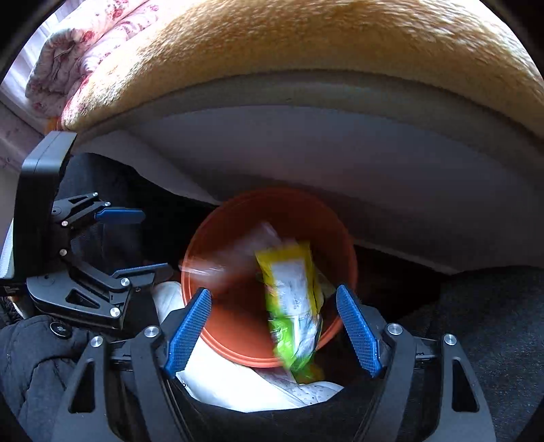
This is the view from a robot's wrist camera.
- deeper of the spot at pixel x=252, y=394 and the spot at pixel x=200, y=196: spot at pixel x=200, y=196
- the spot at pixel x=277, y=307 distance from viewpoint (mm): 195
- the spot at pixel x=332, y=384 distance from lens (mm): 243
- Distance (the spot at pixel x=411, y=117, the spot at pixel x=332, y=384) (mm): 324
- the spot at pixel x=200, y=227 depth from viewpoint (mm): 292
